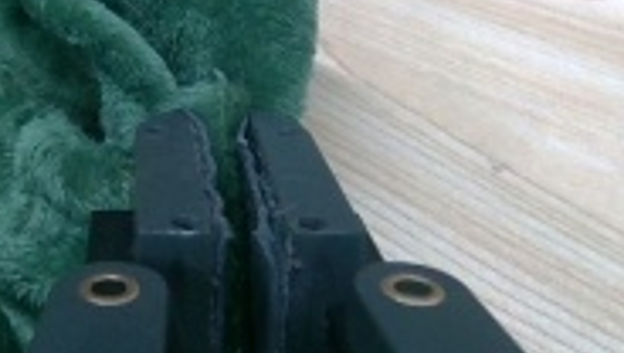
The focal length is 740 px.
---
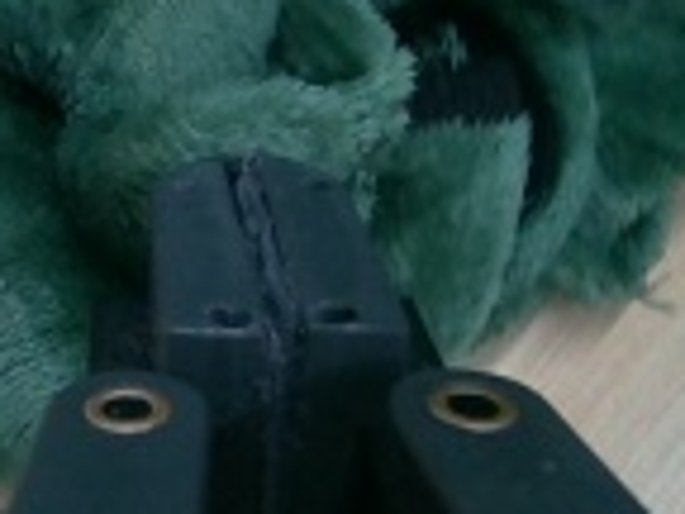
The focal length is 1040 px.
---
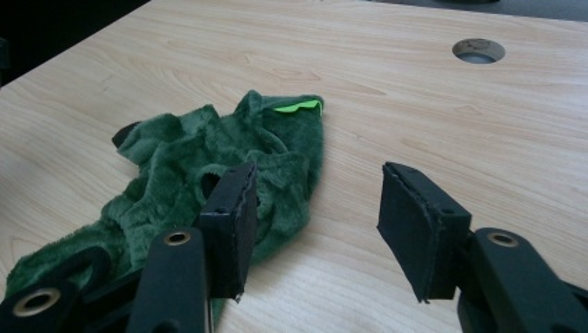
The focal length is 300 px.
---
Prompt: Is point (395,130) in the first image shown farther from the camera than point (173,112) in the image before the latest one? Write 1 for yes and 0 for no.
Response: 1

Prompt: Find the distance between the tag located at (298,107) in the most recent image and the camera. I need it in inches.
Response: 10.3

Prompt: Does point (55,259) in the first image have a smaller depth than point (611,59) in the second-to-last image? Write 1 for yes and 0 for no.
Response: 1

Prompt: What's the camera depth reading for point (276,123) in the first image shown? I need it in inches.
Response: 4.3

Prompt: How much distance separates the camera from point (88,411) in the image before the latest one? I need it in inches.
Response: 2.7

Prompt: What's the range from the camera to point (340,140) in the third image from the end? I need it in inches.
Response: 7.6

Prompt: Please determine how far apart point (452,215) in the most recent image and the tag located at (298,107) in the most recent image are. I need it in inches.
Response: 8.0

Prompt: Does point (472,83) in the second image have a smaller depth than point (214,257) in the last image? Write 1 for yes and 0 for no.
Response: 0

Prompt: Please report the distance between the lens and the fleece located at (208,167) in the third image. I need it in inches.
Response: 8.4

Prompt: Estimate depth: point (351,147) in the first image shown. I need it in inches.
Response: 7.6

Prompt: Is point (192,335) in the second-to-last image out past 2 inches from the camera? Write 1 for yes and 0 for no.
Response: 1

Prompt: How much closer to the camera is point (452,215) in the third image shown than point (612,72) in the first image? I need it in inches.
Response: 5.3

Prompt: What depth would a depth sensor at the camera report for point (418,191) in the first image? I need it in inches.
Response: 7.3

